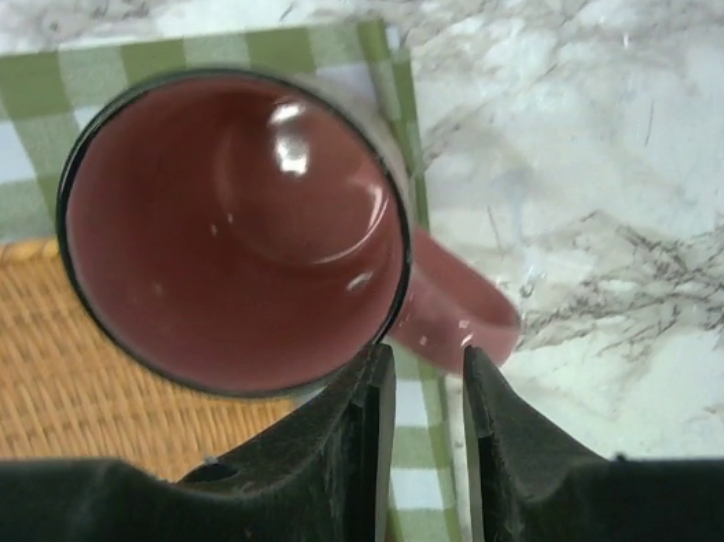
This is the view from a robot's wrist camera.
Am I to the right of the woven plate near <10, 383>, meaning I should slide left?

Yes

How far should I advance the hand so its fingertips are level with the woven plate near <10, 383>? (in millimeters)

56 millimeters

